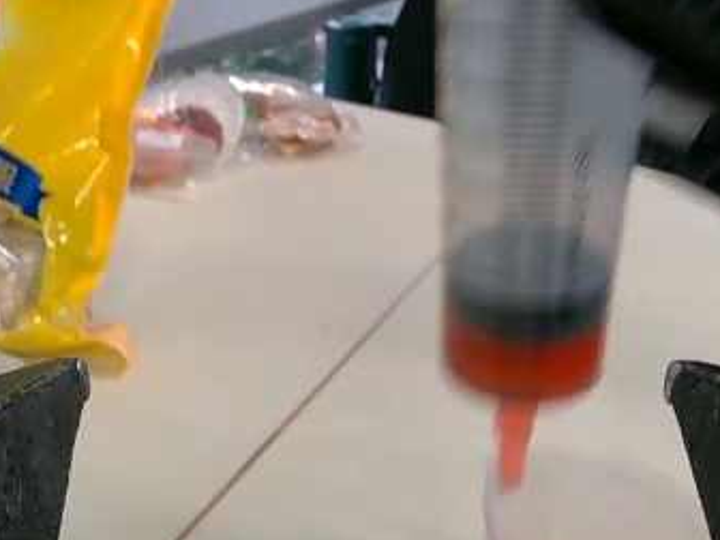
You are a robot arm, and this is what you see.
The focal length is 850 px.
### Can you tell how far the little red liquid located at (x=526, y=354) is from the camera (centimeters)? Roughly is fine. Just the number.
20

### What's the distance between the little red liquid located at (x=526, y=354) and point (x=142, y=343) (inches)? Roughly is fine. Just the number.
13

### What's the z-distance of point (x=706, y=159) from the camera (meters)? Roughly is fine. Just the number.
0.20

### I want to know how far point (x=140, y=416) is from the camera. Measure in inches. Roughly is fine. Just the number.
17

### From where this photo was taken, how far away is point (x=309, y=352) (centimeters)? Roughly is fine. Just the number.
49

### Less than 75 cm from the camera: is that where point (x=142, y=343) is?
yes

